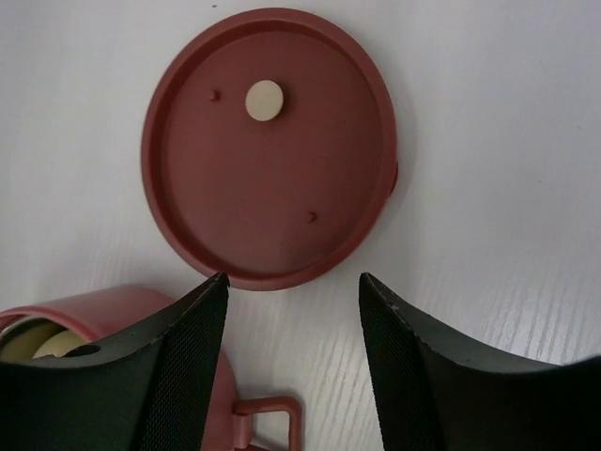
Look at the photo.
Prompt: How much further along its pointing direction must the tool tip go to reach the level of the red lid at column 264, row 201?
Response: ~2.3 in

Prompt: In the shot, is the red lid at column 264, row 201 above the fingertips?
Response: yes

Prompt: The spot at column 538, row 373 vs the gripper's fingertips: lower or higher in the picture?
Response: lower

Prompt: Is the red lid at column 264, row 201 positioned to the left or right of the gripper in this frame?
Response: left

